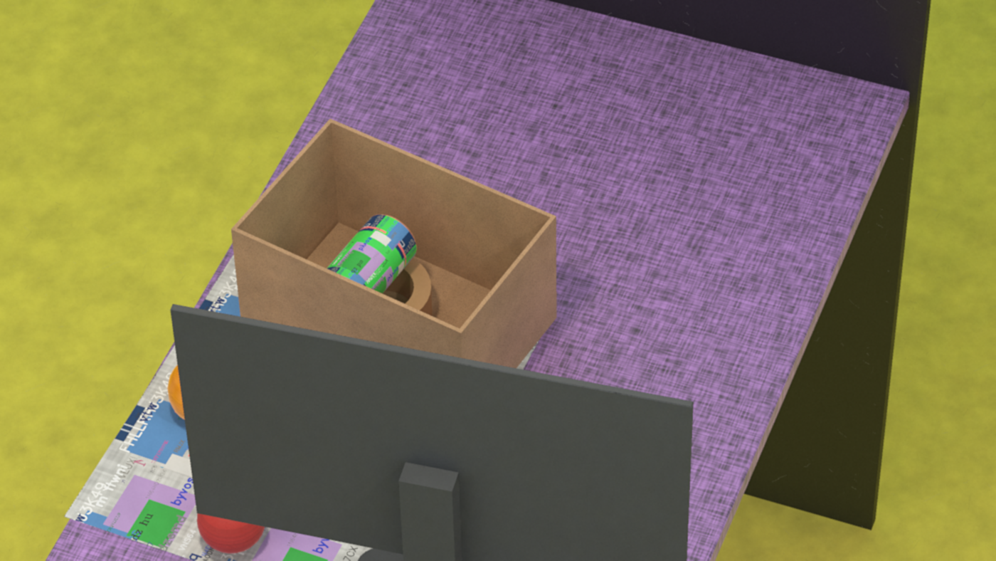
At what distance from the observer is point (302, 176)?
152.95 inches

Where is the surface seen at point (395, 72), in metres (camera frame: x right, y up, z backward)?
(-0.126, 0.254, -4.193)

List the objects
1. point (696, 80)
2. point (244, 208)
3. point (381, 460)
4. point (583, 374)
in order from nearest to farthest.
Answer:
point (381, 460)
point (583, 374)
point (696, 80)
point (244, 208)

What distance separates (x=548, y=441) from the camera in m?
3.34

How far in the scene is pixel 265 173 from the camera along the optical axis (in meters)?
5.28

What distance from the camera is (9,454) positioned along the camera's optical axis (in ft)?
16.11

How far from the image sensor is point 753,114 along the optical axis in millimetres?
4135

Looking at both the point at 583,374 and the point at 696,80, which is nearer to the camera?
the point at 583,374

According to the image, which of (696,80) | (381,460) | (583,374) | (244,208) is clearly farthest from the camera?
(244,208)

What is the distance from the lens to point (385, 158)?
3.89 m

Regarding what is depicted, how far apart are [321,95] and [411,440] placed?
874 millimetres

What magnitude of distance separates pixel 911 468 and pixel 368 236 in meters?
1.29

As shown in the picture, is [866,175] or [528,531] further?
[866,175]

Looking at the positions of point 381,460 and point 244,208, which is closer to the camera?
point 381,460

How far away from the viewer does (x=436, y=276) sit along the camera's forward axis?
396.2 cm

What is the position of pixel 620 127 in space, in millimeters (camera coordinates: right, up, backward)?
(147, 184, -4124)

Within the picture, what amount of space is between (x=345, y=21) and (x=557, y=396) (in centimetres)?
229.7

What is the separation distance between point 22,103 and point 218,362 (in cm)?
209.1

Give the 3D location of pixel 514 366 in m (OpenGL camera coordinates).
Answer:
(0.018, -0.097, -3.861)

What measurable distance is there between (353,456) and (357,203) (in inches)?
23.59

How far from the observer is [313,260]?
3.98 meters

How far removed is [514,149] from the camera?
13.459 feet

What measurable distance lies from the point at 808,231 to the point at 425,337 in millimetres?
538
